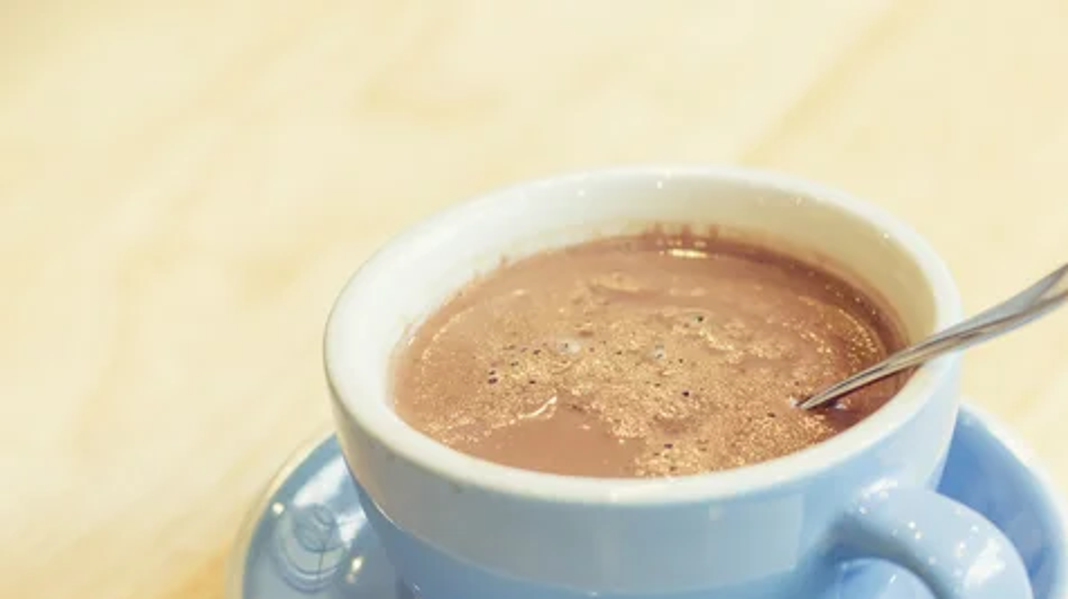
Query: What's the distance to the cup rim seen at 638,490 from the camera position? Use a full sentence.
Result: From where the picture was taken, the cup rim seen at 638,490 is about 12.5 in away.
Query: How long is the cup rim seen at 638,490 please? Use a full sentence.
Result: The estimated length of the cup rim seen at 638,490 is 4.0 in.
Query: How far does the hot chocolate seen at 640,360 sit from the cup rim seen at 638,490? Use a full sentence.
Result: As the crow flies, the cup rim seen at 638,490 to the hot chocolate seen at 640,360 is 2.4 in.
